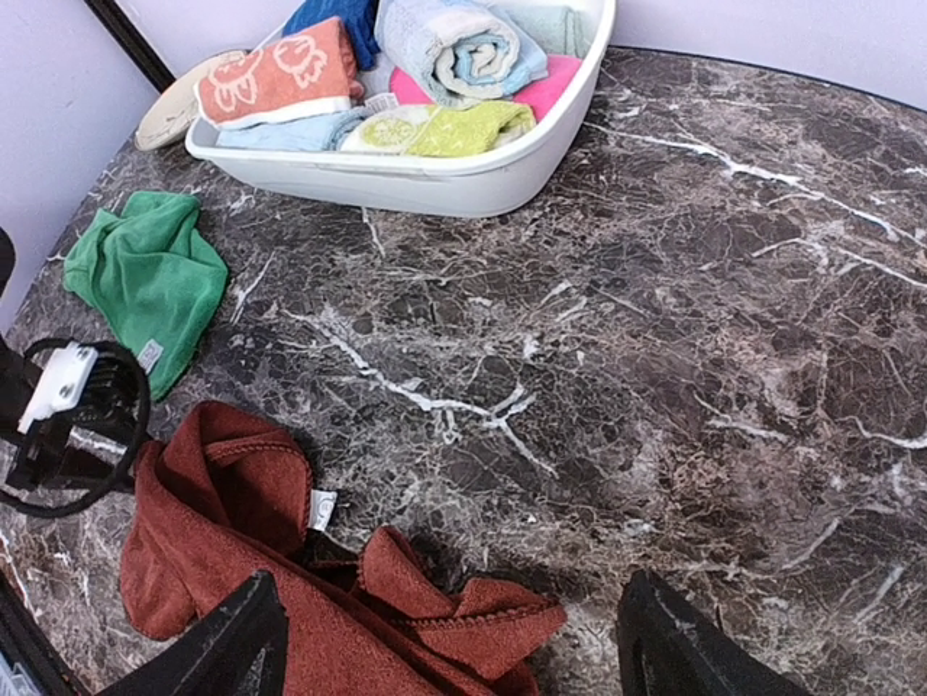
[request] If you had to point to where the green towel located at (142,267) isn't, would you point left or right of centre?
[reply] right
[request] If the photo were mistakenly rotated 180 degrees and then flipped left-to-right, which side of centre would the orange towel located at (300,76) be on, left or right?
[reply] left
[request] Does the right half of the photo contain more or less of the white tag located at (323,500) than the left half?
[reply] less
